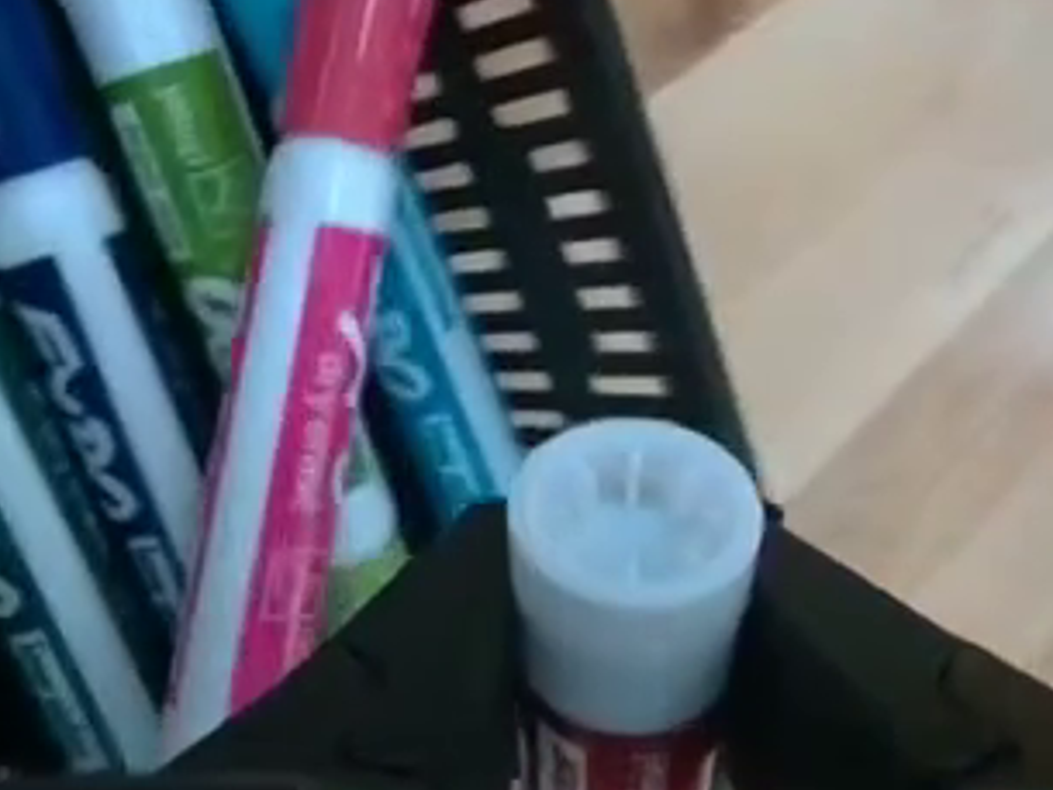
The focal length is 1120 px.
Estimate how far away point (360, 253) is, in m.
0.140
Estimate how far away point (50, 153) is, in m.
0.137
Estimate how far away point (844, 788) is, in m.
0.072
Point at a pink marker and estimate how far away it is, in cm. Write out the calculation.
Position in the image: (250, 629)
Endpoints: (236, 334), (365, 357)
Apparent size = sqrt((365 - 236)**2 + (357 - 334)**2) = 131 px
Actual size ~ 1.6 cm
Depth = focal length * actual size / apparent size = 1120 * 1.6 / 131 = 13.7 cm
